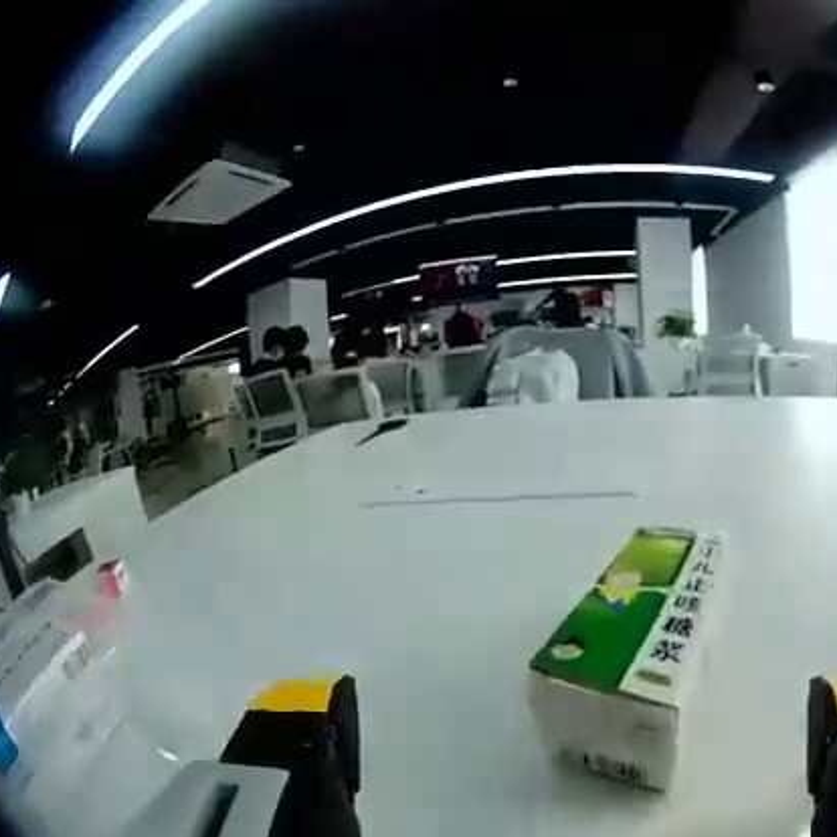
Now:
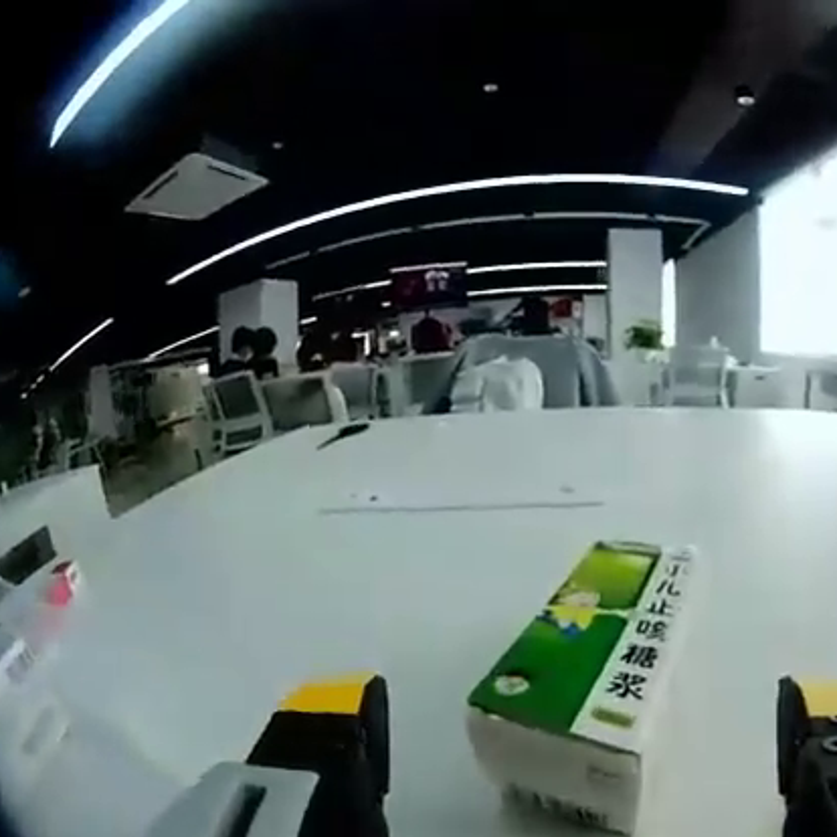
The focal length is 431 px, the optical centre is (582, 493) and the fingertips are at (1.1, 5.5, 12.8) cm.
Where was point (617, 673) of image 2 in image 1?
[658, 641]
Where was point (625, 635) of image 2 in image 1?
[665, 609]
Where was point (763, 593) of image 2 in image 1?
[793, 576]
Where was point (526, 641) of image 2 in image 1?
[578, 615]
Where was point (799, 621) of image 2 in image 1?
[827, 604]
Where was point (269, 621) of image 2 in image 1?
[320, 610]
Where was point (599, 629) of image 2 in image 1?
[642, 604]
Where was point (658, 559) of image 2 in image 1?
[693, 542]
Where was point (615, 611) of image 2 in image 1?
[656, 588]
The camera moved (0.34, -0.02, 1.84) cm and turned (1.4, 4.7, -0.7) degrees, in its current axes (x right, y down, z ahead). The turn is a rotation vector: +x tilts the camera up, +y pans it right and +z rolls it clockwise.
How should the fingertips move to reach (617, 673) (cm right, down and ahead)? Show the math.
Same point in image 1: (658, 641)
Lens distortion: too large to triangulate
Estimated depth ≈ 11.9 cm
Right of the camera ≈ 1.0 cm
Down from the camera ≈ 5.3 cm
From the fingertips = (right, down, depth) - fingertips = (1.0, 5.3, 11.9) - (1.1, 5.5, 12.8) = (-0.1, -0.2, -0.9) cm
Between the fingers? yes
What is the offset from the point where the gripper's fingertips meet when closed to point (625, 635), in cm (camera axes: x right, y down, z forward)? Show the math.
Same point in image 1: (665, 609)
Lens distortion: too large to triangulate
Estimated depth ≈ 13.5 cm
Right of the camera ≈ 1.4 cm
Down from the camera ≈ 4.7 cm
From the fingertips = (right, down, depth) - fingertips = (1.4, 4.7, 13.5) - (1.1, 5.5, 12.8) = (0.3, -0.8, 0.7) cm
Between the fingers? maybe
